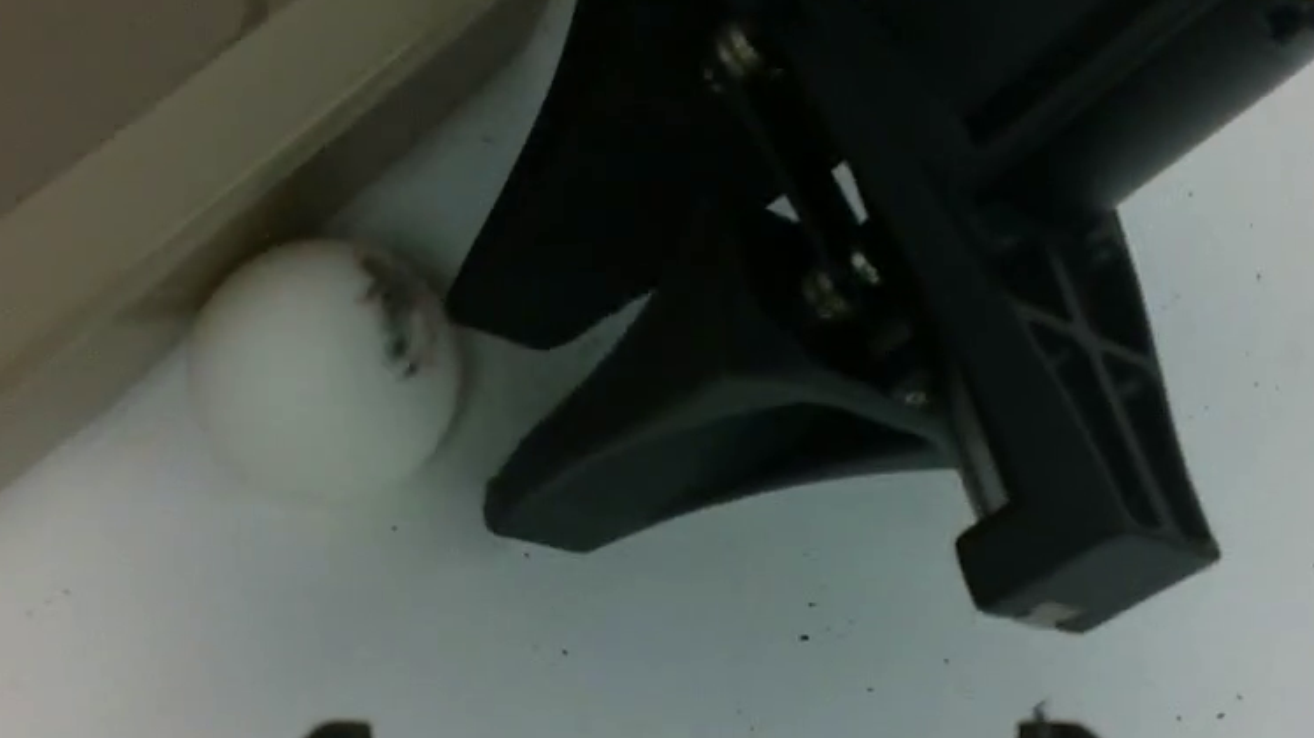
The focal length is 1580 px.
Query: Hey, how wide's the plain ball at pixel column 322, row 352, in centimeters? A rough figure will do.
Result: 4 centimeters
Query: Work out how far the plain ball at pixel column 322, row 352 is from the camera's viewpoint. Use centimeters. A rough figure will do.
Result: 25 centimeters
